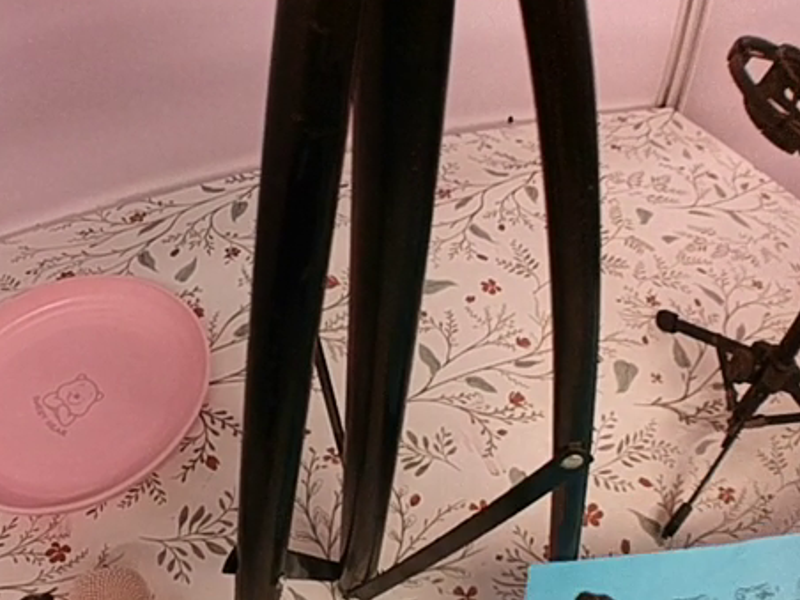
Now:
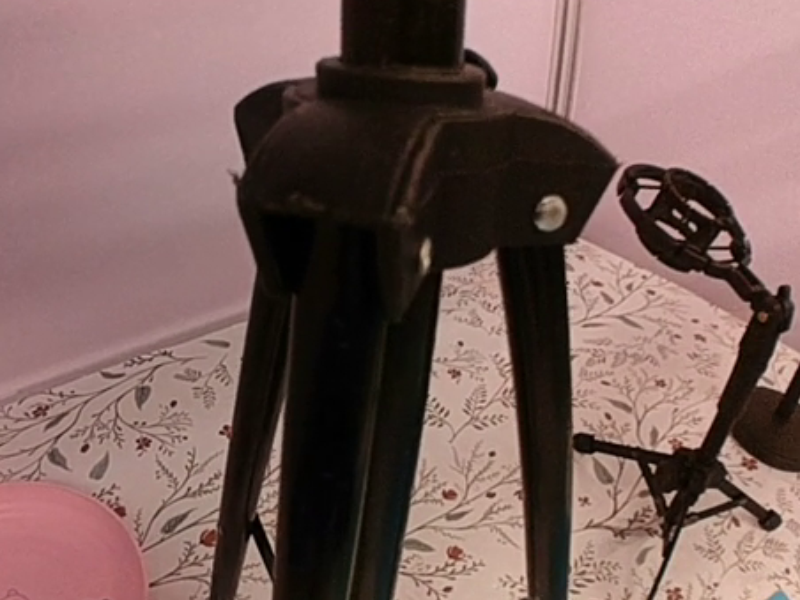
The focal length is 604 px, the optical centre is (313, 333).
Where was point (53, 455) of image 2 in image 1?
[143, 257]
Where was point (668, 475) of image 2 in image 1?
[742, 364]
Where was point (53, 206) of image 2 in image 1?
[167, 22]
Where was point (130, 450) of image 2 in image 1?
[218, 257]
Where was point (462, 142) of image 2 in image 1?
moved
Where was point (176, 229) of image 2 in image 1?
hidden
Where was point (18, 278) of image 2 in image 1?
[127, 90]
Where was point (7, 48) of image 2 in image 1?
out of view
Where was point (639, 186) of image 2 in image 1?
[751, 55]
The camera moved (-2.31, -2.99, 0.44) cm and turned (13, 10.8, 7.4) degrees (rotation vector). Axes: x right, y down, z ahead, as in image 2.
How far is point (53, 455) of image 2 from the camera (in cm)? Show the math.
Same point in image 1: (143, 257)
Lens distortion: too large to triangulate
Depth: about 45.2 cm
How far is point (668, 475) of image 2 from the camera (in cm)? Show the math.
Same point in image 1: (742, 364)
Lens distortion: too large to triangulate
Depth: about 34.2 cm
